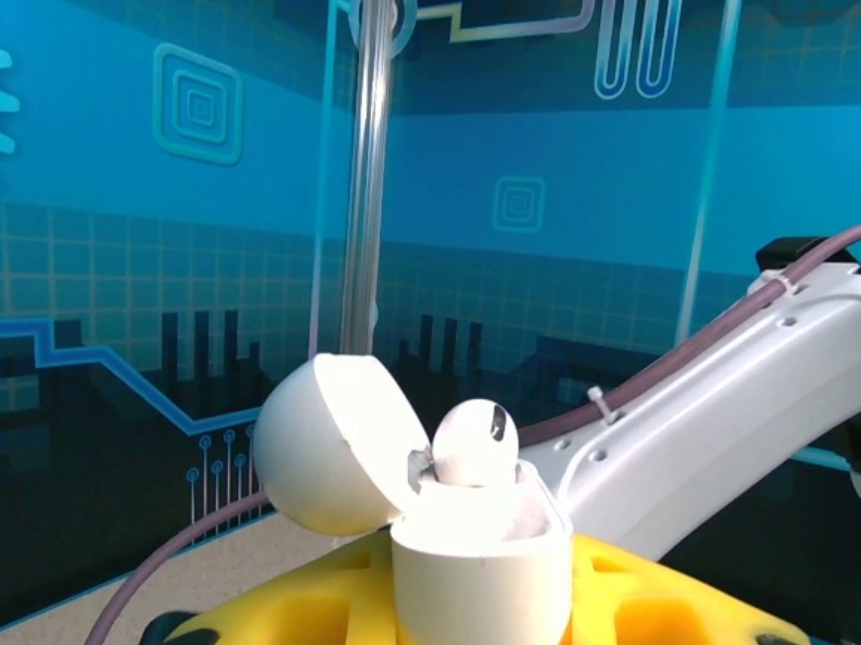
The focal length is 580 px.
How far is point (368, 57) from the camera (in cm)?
86.0
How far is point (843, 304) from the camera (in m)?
0.219
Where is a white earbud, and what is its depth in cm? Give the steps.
Position in the image: (474, 450)
Edges: (432, 443), (517, 443)
Apparent size = 517 - 432 = 85 px
Real size ≈ 1.2 cm
Depth = focal length · real size / apparent size = 580 · 1.2 / 85 = 8.2 cm
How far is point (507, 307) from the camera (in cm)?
83.1
